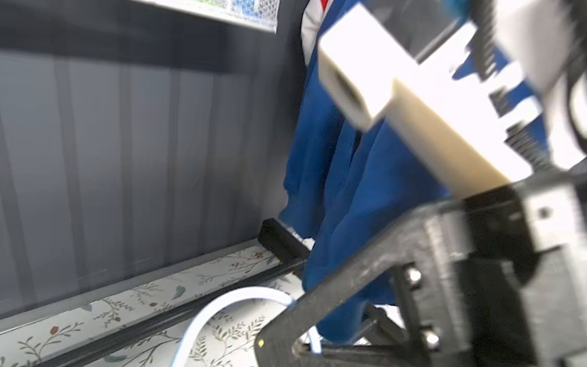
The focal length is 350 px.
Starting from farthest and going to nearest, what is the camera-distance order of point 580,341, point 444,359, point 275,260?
point 275,260, point 444,359, point 580,341

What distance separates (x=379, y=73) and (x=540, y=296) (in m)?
0.085

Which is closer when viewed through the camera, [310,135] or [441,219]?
[441,219]

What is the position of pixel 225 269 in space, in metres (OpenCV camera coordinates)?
(-0.107, 0.135, 0.585)

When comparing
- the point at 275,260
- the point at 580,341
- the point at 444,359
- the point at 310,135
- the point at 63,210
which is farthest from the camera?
the point at 275,260

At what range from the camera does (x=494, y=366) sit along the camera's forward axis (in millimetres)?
95

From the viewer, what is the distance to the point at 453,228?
0.112 meters

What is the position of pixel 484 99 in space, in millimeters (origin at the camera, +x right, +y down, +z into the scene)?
(76, -31, 136)

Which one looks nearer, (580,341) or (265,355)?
(580,341)

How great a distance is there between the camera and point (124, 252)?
1.773 ft

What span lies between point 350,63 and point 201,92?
41.4cm

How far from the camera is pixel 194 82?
501mm

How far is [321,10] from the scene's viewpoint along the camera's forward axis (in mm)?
461

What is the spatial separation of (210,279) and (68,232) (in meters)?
0.186

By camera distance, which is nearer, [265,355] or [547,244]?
[547,244]

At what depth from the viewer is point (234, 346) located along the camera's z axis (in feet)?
1.507

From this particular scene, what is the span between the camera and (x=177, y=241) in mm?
593

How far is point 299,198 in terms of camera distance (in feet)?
1.407

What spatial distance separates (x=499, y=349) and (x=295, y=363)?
7.0cm

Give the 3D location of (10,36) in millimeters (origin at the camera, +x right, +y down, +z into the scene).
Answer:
(-243, -116, 375)

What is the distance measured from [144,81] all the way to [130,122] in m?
0.048

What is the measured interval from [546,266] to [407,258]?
0.042 metres

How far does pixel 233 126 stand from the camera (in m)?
0.568
